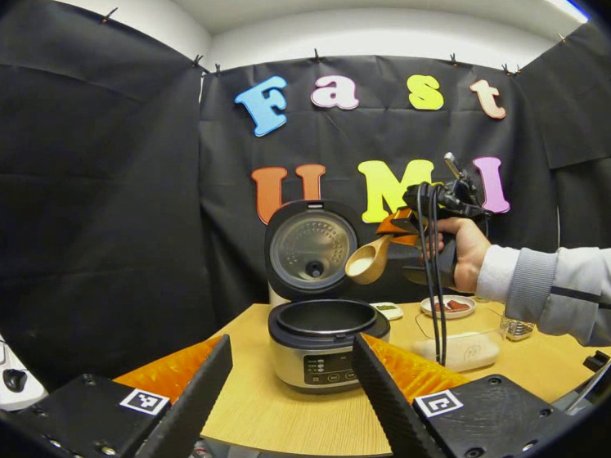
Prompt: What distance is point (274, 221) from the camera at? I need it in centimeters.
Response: 51.7 cm

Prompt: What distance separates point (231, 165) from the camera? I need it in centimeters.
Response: 108.1 cm

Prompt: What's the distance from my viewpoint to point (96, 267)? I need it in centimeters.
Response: 61.7 cm

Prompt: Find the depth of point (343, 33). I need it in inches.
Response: 42.7 in

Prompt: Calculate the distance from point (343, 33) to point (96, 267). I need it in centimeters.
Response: 173.0 cm

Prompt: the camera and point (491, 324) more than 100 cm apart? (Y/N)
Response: N

